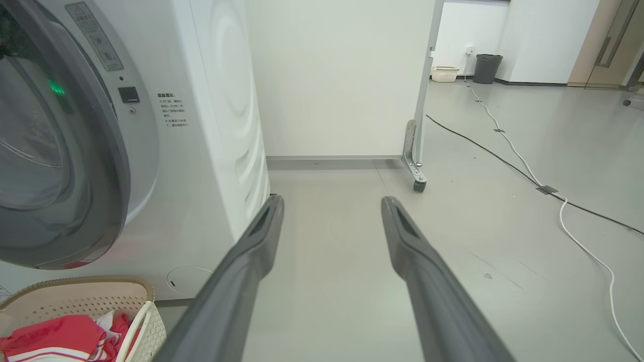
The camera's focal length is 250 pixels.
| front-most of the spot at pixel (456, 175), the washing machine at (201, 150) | the washing machine at (201, 150) |
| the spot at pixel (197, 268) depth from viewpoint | 47.8 cm |
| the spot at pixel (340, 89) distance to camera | 89.9 cm |
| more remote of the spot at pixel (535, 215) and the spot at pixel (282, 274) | the spot at pixel (535, 215) |
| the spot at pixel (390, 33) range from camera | 80.9 cm |
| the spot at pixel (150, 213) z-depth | 39.9 cm |
